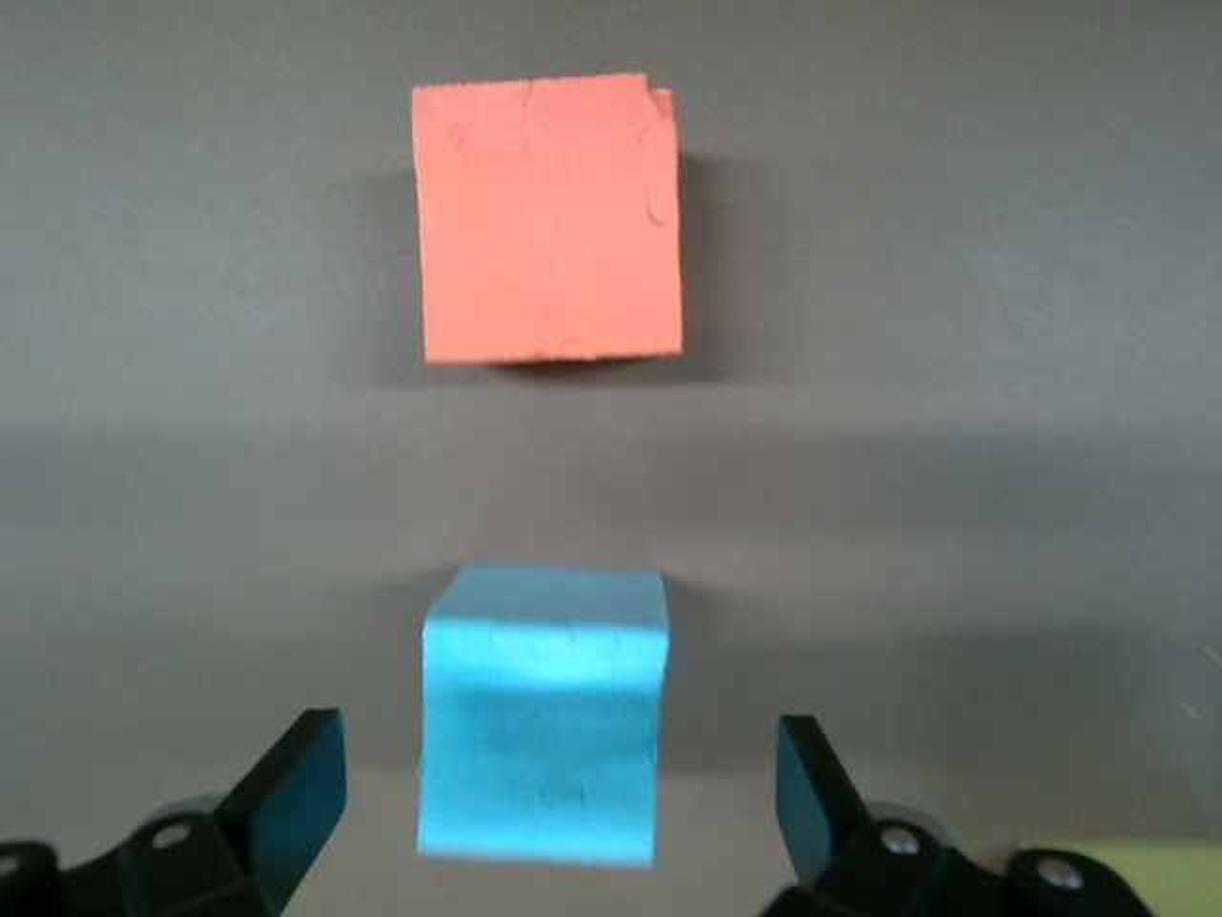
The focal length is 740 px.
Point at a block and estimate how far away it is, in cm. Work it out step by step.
Location: (545, 658)
Edges: (424, 708), (657, 720)
Apparent size = √((657 − 424)² + (720 − 708)²) = 233 px
Physical size ≈ 5.6 cm
Depth = focal length × physical size ÷ apparent size = 740 × 5.6 ÷ 233 = 17.8 cm
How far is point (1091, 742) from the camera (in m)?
0.236
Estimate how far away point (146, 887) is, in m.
0.094
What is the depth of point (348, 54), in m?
0.217
